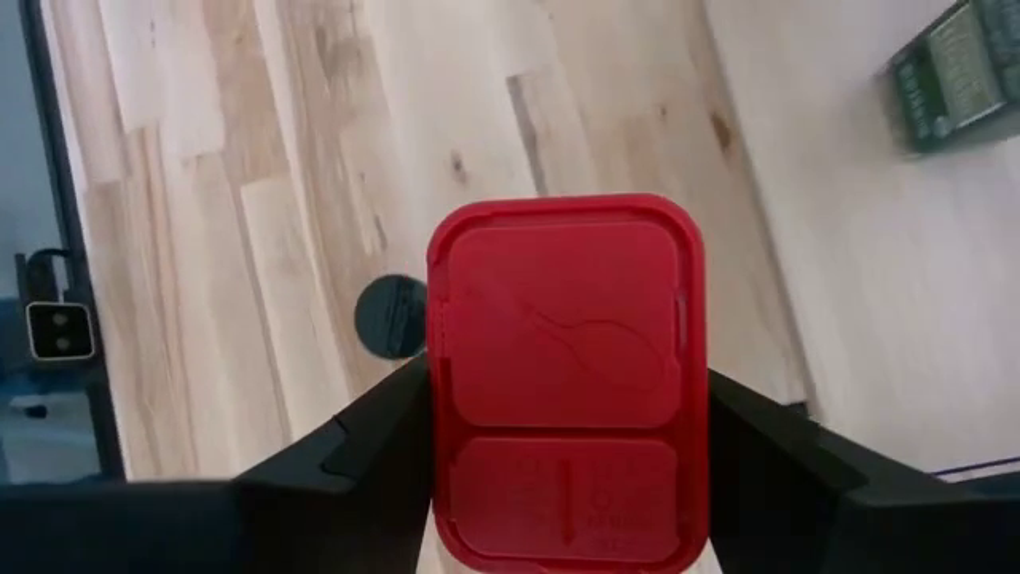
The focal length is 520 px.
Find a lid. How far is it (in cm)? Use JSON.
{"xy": [564, 329], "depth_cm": 8.5}
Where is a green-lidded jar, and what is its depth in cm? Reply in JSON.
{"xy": [953, 70], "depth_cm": 17.1}
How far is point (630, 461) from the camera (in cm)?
8.4
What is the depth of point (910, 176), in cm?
20.5
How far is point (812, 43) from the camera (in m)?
0.214
